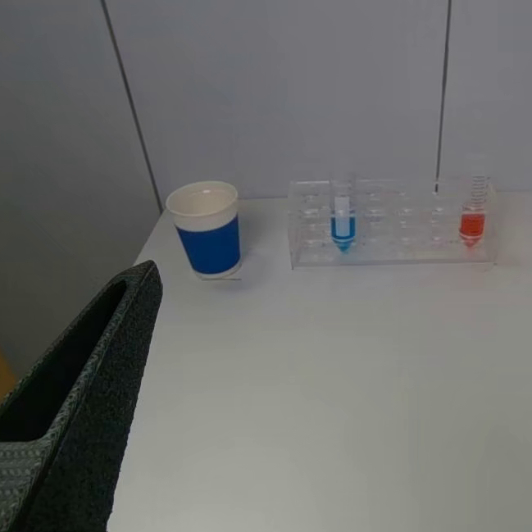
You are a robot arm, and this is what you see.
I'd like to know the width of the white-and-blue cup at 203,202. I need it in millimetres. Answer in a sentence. The breadth of the white-and-blue cup at 203,202 is about 65 millimetres.
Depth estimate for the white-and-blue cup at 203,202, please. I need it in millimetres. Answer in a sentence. Along the camera's viewing axis, the white-and-blue cup at 203,202 is 607 millimetres out.
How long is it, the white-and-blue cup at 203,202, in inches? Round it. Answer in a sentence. Based on the photo, the length of the white-and-blue cup at 203,202 is estimated at 4 inches.
